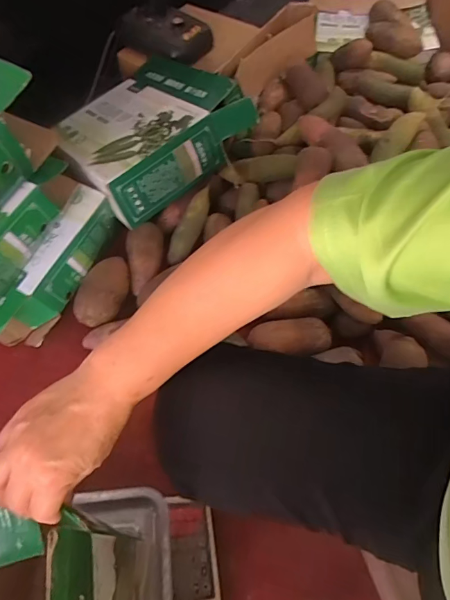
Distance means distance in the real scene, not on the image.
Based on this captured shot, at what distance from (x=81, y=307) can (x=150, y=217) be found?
0.25 metres

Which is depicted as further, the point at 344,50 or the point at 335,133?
the point at 344,50

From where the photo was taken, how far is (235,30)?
1.22 meters

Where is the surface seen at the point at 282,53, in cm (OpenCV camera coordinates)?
(16.1, -68.9, 109.2)

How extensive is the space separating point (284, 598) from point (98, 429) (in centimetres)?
51.0

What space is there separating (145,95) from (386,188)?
0.85 meters

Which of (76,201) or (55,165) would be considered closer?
(55,165)

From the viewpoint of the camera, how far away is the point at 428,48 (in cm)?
117.8

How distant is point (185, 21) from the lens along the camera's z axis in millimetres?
1037

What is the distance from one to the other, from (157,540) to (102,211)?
2.040 ft

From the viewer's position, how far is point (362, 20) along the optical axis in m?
1.26

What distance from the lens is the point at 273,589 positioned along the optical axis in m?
0.65

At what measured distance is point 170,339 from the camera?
0.30 metres

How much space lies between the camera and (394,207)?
23.5cm

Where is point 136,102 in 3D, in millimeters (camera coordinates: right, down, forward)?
(-212, -476, 927)

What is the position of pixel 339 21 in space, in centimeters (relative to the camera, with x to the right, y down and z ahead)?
(35.6, -86.7, 121.9)

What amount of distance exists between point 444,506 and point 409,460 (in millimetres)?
39

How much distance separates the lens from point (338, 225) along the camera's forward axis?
10.14 inches

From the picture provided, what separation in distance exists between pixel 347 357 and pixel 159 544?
0.43 meters

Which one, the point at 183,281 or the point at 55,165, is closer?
the point at 183,281

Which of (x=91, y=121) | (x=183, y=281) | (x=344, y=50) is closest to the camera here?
(x=183, y=281)

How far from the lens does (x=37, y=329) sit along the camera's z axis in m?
0.80

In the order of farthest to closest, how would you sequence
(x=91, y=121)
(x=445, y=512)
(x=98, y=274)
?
(x=91, y=121) > (x=98, y=274) > (x=445, y=512)
